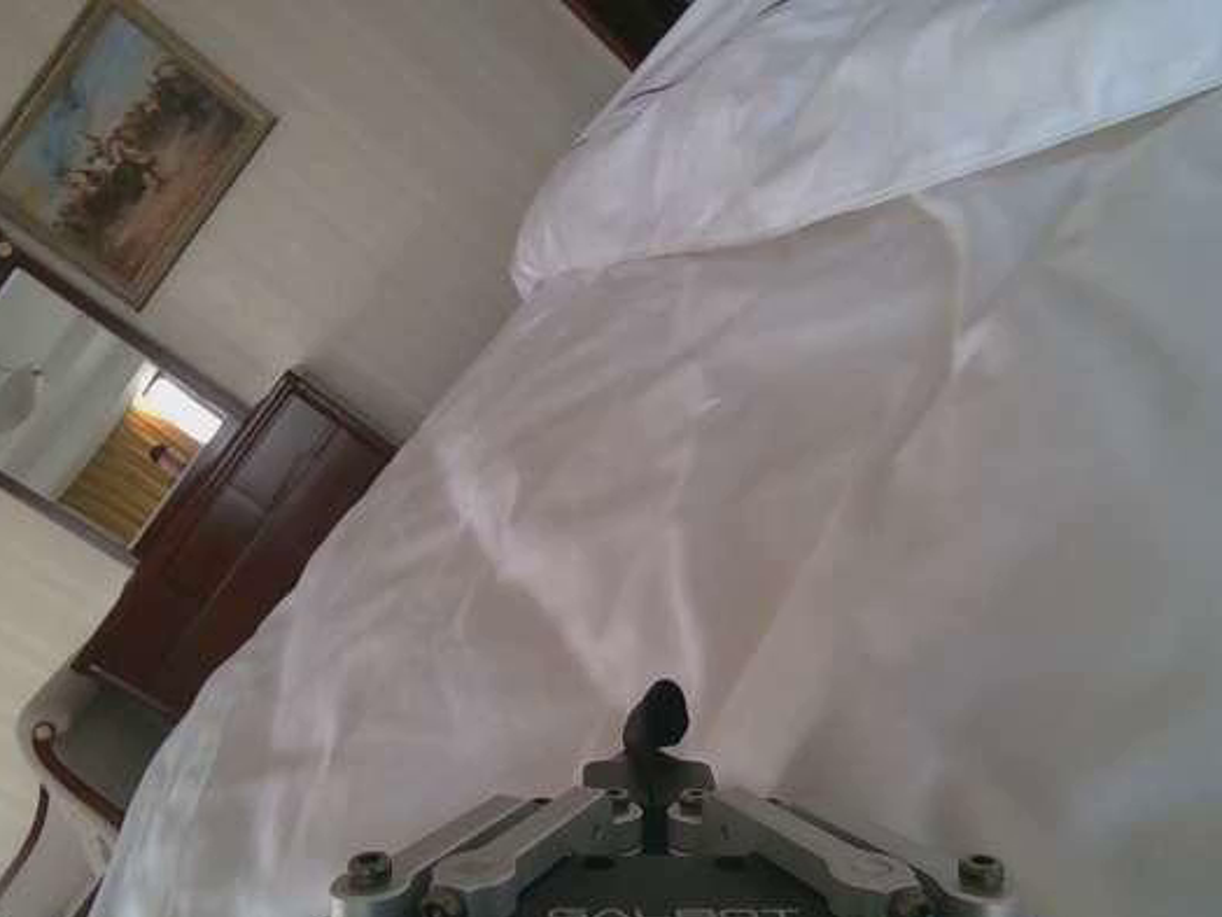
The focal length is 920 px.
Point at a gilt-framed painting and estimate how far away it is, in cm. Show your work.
Pixel: (129, 134)
Edge pixels: (50, 247), (191, 49)
Apparent span = sqrt((191 - 50)^2 + (247 - 49)^2) = 243 px
Real span ≈ 79.3 cm
Distance = focal length * real span / apparent span = 920 * 79.3 / 243 = 300.2 cm
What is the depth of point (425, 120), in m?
3.170
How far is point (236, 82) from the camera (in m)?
3.006
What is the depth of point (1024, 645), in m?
0.206
